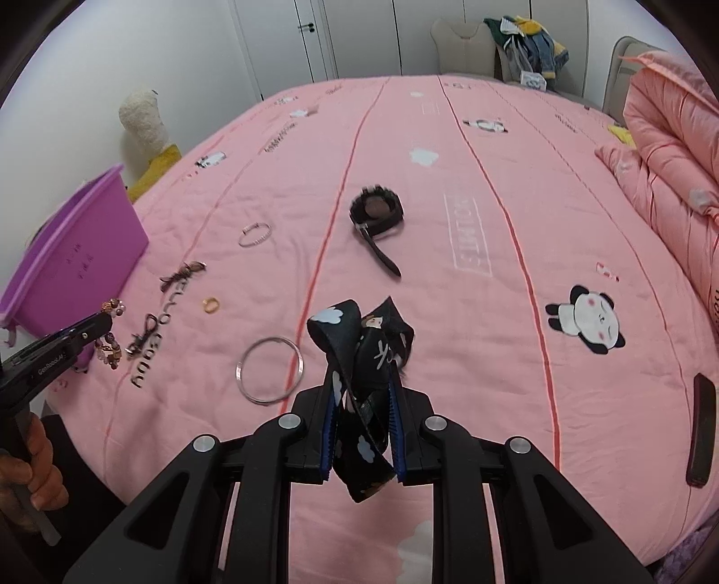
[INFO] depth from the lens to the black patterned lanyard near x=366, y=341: 10.4 centimetres
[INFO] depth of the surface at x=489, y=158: 44.6 centimetres
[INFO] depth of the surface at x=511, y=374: 22.0 centimetres
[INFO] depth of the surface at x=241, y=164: 55.3 centimetres
